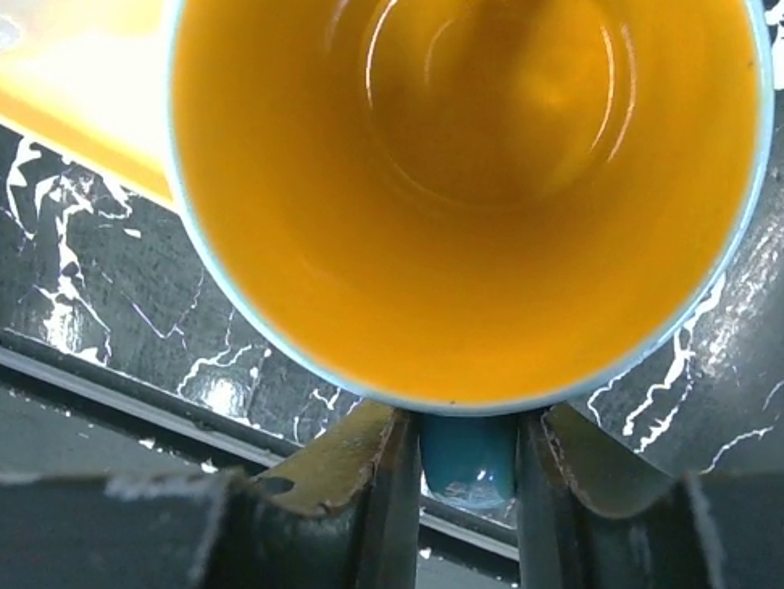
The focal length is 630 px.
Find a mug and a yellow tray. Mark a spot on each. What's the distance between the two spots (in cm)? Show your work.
Mug: pixel (467, 120), depth ~ 15.1 cm
Yellow tray: pixel (84, 96), depth ~ 20.9 cm
Difference in the image plane ~ 13.1 cm
Depth difference = 20.9 - 15.1 = 5.8 cm
Total distance = sqrt(difference in the image plane**2 + depth difference**2) = sqrt(13.1**2 + 5.8**2) = 14.3 cm
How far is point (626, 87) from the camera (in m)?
0.134
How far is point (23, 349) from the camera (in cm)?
25.7
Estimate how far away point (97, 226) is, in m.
0.231
